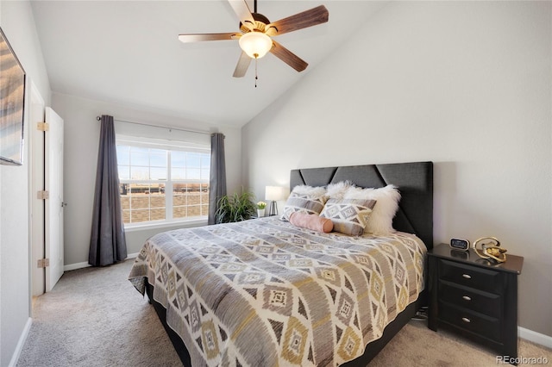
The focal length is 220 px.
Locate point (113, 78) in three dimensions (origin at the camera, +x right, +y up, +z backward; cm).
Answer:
(-213, 137, -293)

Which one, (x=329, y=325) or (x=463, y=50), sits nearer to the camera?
(x=329, y=325)

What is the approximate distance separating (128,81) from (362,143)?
3223 millimetres

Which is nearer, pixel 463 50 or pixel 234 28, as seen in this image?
pixel 463 50

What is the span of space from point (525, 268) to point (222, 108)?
4246mm

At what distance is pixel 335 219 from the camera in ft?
7.66

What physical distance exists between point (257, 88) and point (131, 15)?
6.16 ft

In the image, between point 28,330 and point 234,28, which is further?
point 234,28

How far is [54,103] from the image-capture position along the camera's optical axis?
119 inches

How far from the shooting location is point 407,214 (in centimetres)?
237

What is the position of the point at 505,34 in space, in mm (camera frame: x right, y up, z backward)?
(1944, 1266, -1889)

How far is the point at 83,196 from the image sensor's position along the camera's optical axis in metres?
3.21

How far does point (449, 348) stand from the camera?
1699 millimetres

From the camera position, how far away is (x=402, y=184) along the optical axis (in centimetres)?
241

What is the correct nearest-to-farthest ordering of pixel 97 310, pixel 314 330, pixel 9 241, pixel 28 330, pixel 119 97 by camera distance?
pixel 314 330, pixel 9 241, pixel 28 330, pixel 97 310, pixel 119 97

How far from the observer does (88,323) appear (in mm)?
1971

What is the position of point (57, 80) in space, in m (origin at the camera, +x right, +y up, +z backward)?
(-2.76, 1.30, -2.82)

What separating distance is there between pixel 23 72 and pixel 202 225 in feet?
10.9

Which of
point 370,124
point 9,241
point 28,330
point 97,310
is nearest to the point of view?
point 9,241

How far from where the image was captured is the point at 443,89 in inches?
86.9

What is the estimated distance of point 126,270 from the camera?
10.2 feet

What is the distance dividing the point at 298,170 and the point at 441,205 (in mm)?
1903

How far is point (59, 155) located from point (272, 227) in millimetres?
2841
